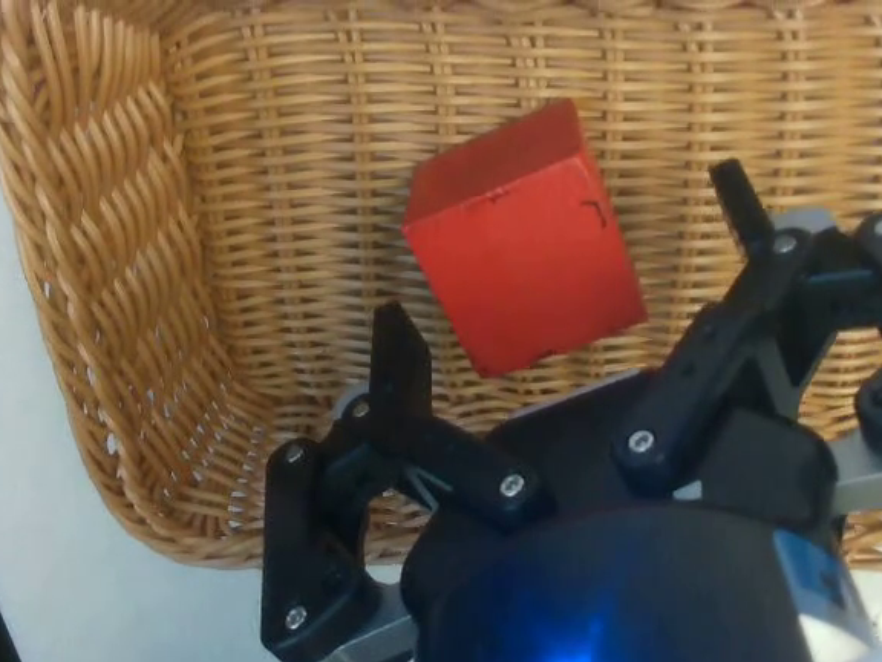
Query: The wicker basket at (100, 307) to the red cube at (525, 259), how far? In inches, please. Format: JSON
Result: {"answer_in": 4.7}
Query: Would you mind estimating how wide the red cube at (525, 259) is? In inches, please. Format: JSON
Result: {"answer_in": 2.0}
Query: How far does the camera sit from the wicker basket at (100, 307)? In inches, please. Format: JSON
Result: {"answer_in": 10.2}
